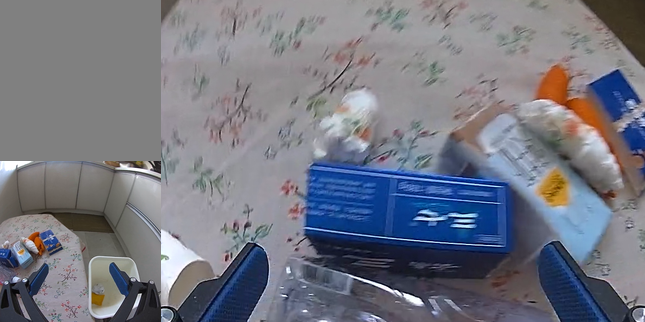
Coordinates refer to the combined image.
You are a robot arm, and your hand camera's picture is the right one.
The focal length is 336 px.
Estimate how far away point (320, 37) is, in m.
0.268
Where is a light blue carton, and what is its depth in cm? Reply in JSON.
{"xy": [547, 191], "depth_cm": 19.6}
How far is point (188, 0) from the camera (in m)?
0.305
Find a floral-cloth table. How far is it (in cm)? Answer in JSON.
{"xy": [297, 28], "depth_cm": 27.2}
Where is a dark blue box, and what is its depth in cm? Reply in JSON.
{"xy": [406, 213], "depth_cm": 16.5}
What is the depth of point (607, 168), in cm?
19.8
